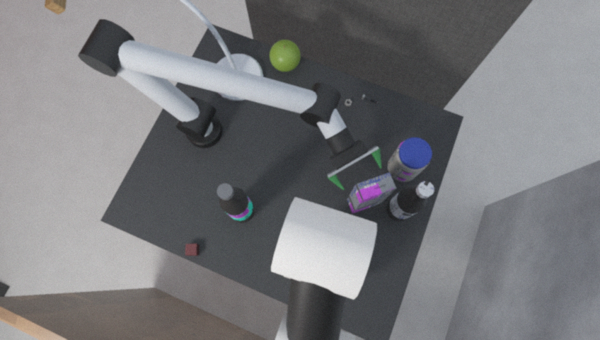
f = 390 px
Input: depth check: the point at <241, 21> vs the block at pixel <192, 249>, which is farther
Output: point at <241, 21>
Input: how far the bottle at pixel <409, 201> from the point at <563, 88>
(Unit: centimetres) Just the number.
Output: 141.6
Input: The point at <575, 73> vs the box at pixel <371, 193>, which is nearer the lens?
Output: box at pixel <371, 193>
Input: Which is closer: the point at <327, 59>, the bottle at pixel <409, 201>?
Output: bottle at pixel <409, 201>
